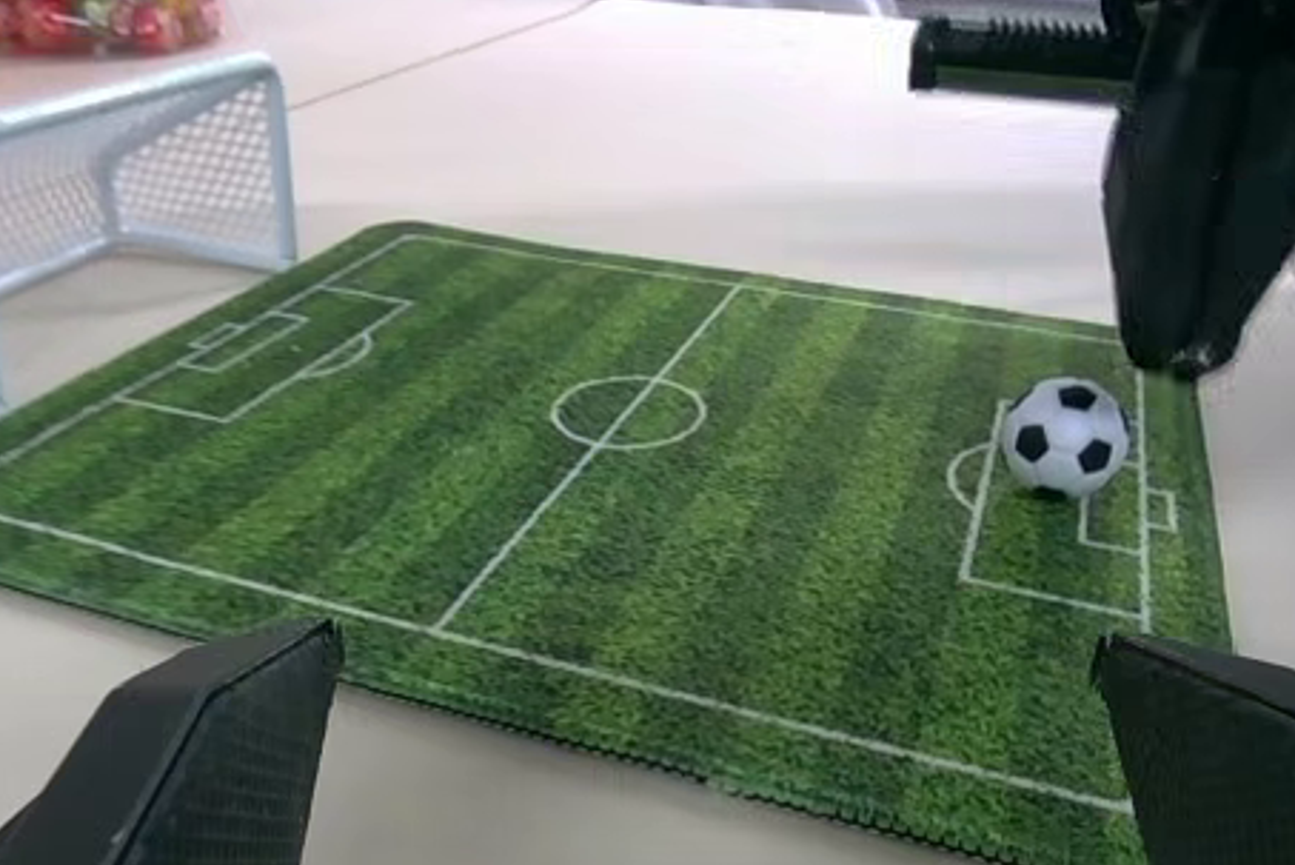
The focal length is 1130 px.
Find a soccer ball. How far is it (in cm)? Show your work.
Position in the image: (1059, 435)
Edges: (1005, 415), (1127, 456)
Size in pixels = √((1127 - 1005)² + (456 - 415)²) = 129 px
Real size ≈ 2.3 cm
Depth = focal length · real size / size in pixels = 1130 · 2.3 / 129 = 20.1 cm
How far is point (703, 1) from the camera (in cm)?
122.5
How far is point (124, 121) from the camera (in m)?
0.272
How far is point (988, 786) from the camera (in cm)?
14.9
